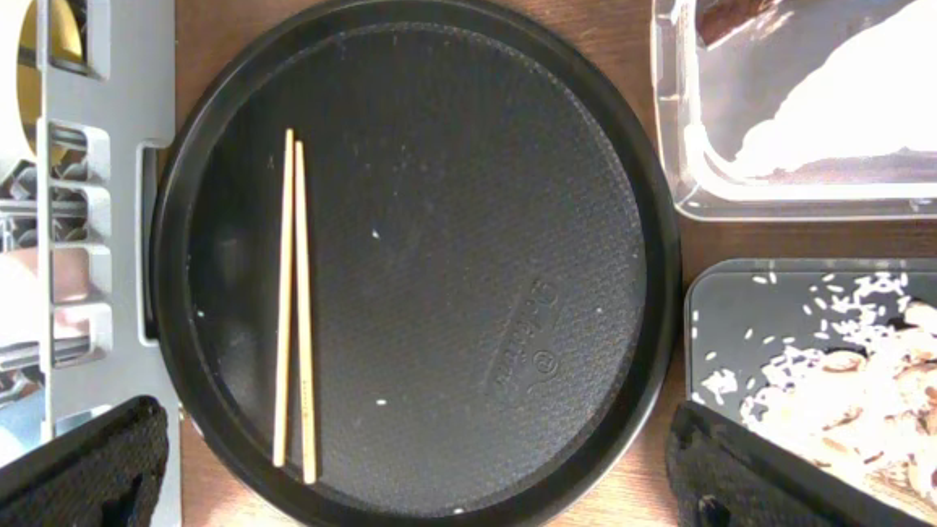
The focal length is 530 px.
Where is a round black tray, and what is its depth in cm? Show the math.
Position in the image: (466, 137)
Edge pixels: (151, 258), (680, 258)
Size in the image = 680 - 151 = 529 px
Real size ~ 35.7 cm
Depth = focal length * real size / size in the image = 530 * 35.7 / 529 = 35.8 cm
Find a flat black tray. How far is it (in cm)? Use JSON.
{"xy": [705, 308], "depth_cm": 29.1}
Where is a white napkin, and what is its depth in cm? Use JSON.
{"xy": [850, 106], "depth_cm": 24.6}
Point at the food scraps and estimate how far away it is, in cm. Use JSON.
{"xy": [856, 406], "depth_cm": 26.4}
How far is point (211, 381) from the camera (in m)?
0.399
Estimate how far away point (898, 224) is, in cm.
26.6
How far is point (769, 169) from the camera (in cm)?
27.5
